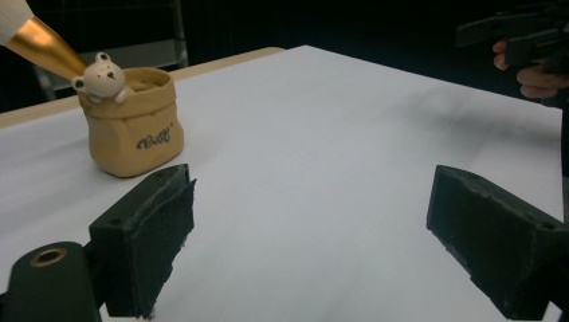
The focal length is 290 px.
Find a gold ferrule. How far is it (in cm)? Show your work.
Position in the image: (36, 43)
Edges: (39, 65), (61, 38)
Apparent size = sqrt((61 - 39)^2 + (65 - 38)^2) = 35 px
True size: about 2.6 cm
Distance from the camera = focal length * true size / apparent size = 290 * 2.6 / 35 = 21.5 cm
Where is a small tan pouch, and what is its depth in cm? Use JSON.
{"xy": [134, 128], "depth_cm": 24.5}
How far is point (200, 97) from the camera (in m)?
0.422
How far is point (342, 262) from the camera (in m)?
0.211
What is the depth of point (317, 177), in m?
0.289
